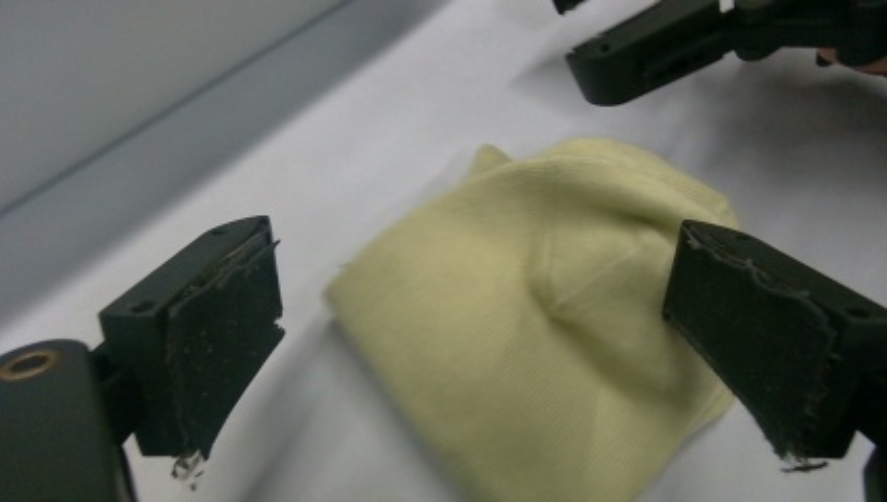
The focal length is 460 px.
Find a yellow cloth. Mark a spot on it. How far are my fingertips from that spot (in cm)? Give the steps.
Where the fingertips would meet: at (484, 259), depth ≈ 11.2 cm
Yellow cloth: at (496, 298), depth ≈ 9.9 cm
Forward = object depth - fingertip depth = 9.9 - 11.2 = -1.3 cm
Right of the fingertips ≈ 0.2 cm
Down from the fingertips ≈ 0.8 cm
Straight-line distance = sqrt(forward^2 + right^2 + down^2) = sqrt((-1.3)^2 + 0.2^2 + 0.8^2) = 1.5 cm
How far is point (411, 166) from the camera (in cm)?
15.1
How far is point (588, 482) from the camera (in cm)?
8.8
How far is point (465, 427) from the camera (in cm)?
9.0
